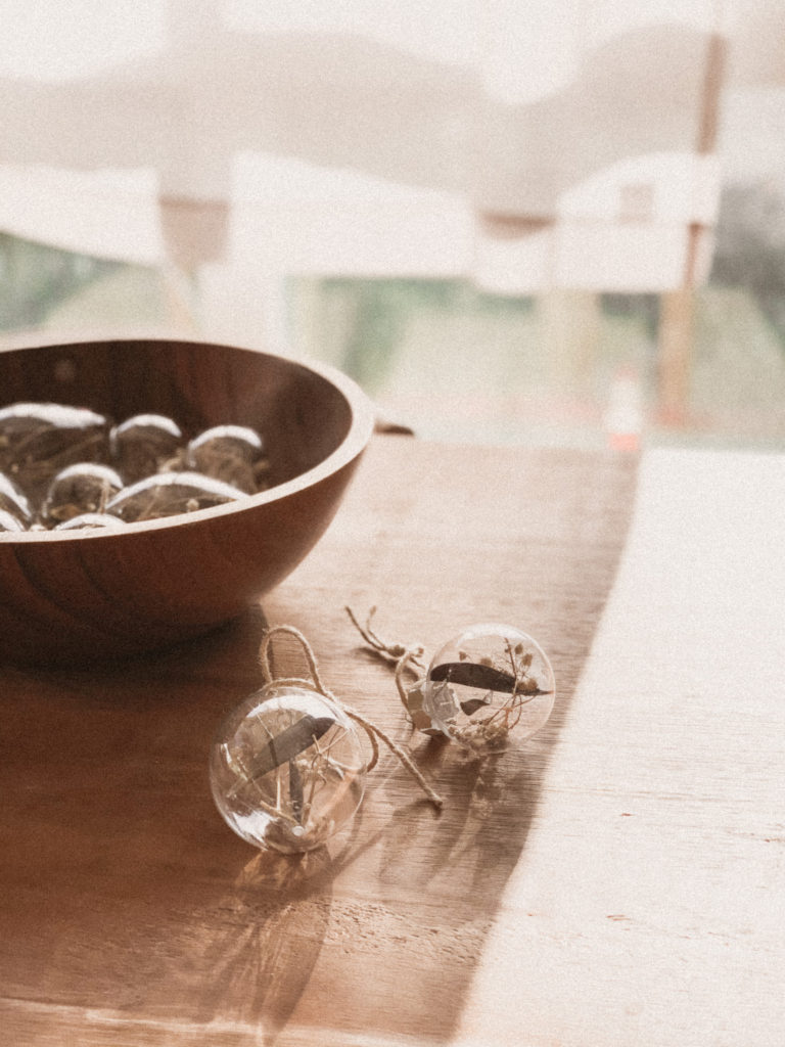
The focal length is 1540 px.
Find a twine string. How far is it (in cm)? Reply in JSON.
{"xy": [347, 709], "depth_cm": 60.3}
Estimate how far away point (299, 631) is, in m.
0.68
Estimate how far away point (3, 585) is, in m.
0.58
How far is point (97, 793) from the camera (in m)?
0.59
